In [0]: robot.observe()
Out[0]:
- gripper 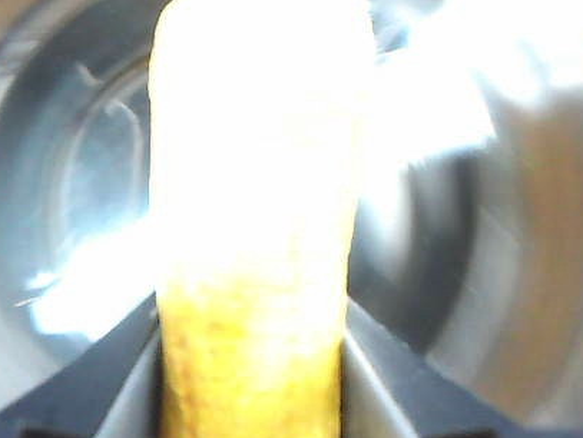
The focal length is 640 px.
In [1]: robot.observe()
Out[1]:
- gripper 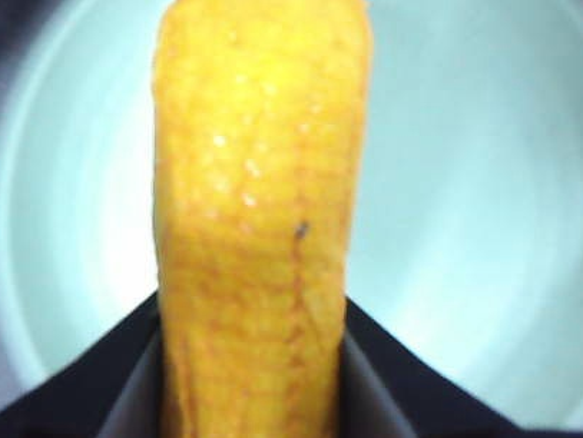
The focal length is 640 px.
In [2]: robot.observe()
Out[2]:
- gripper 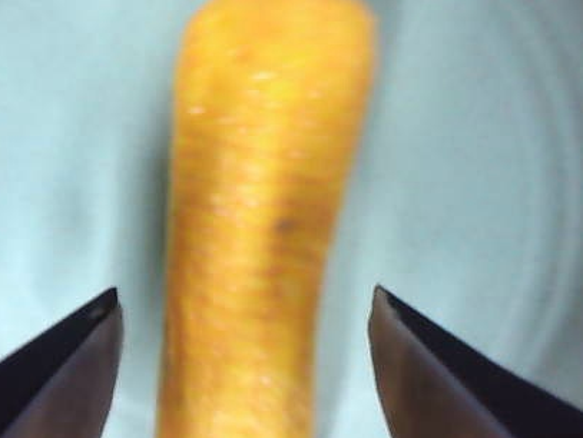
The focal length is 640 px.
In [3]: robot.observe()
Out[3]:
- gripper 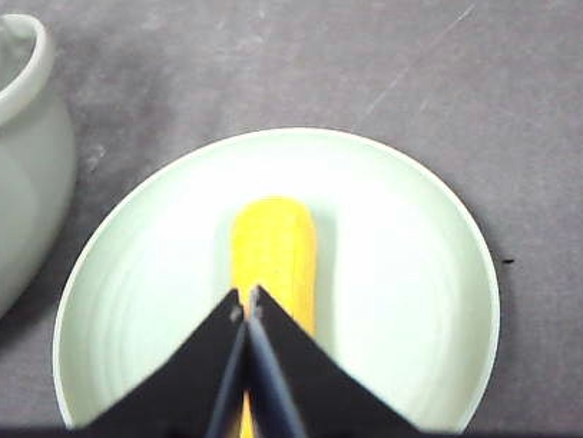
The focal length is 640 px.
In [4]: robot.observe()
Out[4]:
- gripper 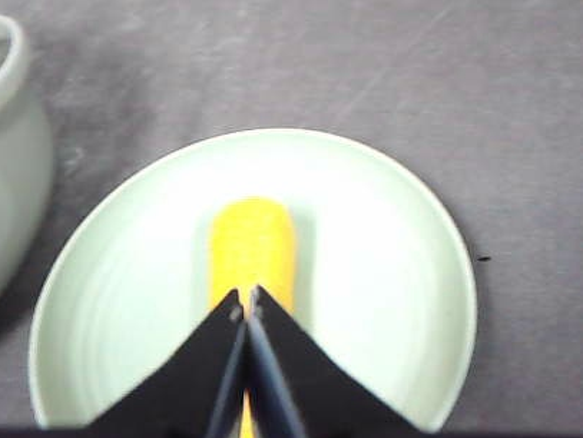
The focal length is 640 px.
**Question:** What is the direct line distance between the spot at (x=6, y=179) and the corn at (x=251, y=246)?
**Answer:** 12.4 cm

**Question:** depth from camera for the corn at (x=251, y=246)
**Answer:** 28.8 cm

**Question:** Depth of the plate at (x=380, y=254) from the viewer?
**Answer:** 31.7 cm

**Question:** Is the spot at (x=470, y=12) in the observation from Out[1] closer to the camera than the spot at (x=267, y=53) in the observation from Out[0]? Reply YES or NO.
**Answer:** NO

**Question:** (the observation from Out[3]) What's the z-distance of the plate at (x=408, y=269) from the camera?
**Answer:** 31.1 cm

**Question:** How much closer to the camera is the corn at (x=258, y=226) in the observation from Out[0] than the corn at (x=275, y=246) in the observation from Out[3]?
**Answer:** 19.0 cm

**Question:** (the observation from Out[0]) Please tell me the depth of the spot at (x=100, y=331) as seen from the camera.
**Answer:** 24.0 cm

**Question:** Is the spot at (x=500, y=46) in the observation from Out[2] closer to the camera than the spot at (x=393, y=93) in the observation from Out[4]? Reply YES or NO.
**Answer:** YES

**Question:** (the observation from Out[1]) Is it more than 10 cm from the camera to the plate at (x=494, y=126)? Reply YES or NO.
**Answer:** YES

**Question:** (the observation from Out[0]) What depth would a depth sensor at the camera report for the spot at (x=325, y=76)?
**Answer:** 9.7 cm

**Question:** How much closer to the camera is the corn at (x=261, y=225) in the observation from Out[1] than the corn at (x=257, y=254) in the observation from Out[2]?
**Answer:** 2.9 cm

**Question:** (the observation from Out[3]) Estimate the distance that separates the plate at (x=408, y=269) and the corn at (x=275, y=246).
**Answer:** 6.7 cm

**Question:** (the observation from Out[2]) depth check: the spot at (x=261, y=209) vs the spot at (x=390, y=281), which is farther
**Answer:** The spot at (x=390, y=281)

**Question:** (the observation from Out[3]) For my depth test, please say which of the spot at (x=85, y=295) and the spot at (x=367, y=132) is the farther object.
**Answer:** The spot at (x=367, y=132)

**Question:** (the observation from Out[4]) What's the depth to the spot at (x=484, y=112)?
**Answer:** 36.2 cm

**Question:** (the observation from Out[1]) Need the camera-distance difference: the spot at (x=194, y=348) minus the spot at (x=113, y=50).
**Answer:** -10.0 cm

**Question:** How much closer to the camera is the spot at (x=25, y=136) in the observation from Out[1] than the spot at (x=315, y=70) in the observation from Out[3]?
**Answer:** 22.3 cm

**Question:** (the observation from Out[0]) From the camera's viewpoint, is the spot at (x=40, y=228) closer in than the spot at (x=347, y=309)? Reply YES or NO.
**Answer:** NO

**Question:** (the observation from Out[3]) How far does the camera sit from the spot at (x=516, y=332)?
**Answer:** 29.0 cm

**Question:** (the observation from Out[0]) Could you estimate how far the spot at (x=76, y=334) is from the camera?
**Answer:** 23.7 cm

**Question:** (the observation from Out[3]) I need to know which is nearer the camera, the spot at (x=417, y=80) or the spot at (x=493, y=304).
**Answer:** The spot at (x=493, y=304)

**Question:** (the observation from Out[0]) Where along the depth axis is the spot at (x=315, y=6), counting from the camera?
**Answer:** 9.6 cm

